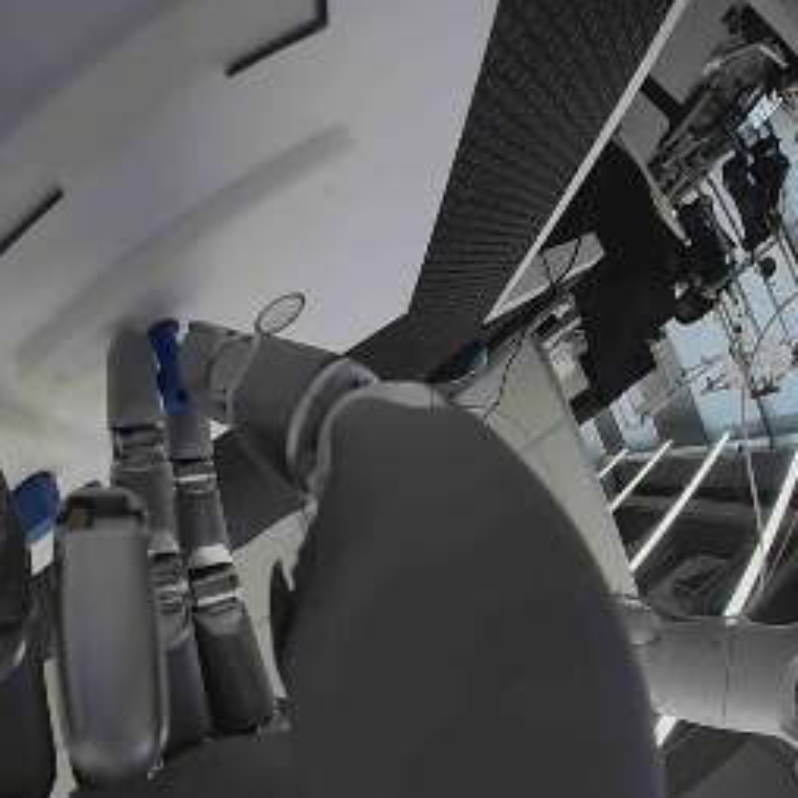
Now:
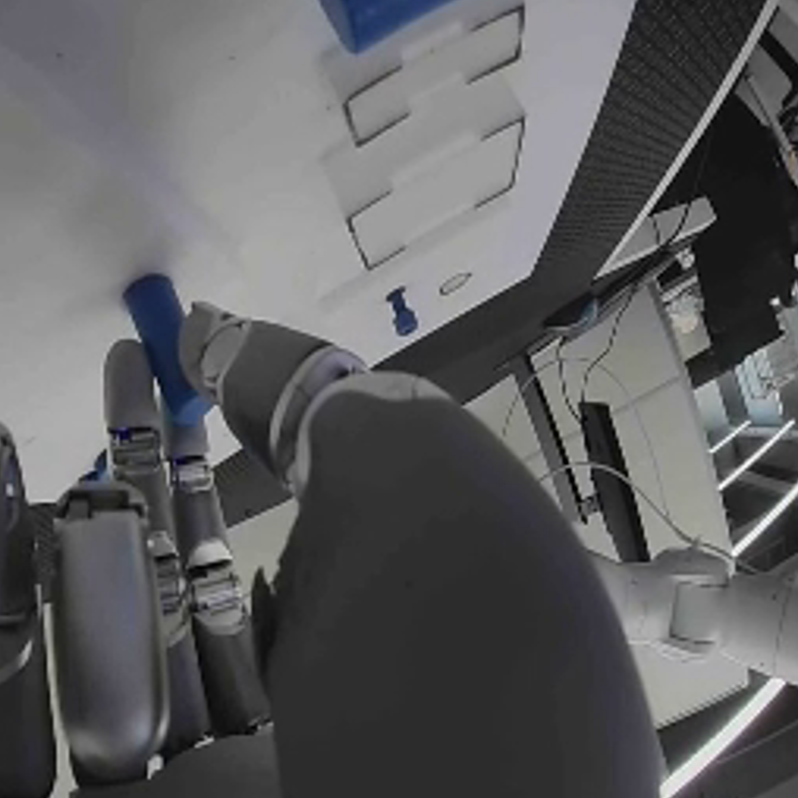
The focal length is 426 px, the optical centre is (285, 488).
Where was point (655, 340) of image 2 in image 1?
[541, 385]
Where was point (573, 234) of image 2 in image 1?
[452, 289]
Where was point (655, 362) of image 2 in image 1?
[545, 405]
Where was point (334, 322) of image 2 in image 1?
hidden
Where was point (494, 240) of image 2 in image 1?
[360, 302]
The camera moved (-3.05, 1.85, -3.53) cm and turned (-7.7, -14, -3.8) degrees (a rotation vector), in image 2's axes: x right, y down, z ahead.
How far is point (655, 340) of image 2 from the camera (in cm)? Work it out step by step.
Match in image 1: (541, 385)
Lens distortion: too large to triangulate
Depth ≈ 100.5 cm
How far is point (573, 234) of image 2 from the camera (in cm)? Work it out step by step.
Match in image 1: (452, 289)
Lens distortion: too large to triangulate
Depth ≈ 27.1 cm
